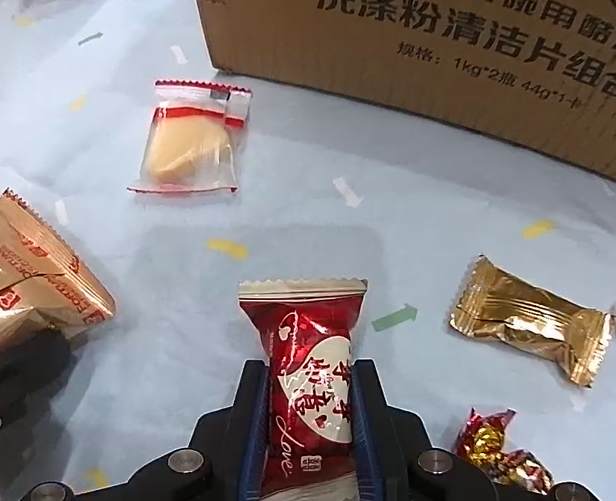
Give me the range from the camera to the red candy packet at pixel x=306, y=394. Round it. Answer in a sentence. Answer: I'd say 4 inches.
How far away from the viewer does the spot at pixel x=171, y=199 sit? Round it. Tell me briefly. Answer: About 7 inches.
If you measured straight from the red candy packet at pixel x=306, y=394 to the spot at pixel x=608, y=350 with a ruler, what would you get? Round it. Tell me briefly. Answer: approx 5 inches
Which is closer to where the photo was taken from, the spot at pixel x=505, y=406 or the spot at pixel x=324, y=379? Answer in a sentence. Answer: That would be the spot at pixel x=324, y=379.
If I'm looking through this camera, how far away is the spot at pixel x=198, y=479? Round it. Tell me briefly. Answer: About 3 inches from the camera.
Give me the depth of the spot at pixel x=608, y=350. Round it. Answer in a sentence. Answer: That's 6 inches.
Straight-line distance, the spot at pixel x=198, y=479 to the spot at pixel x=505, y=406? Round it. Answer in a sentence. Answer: It's about 4 inches.
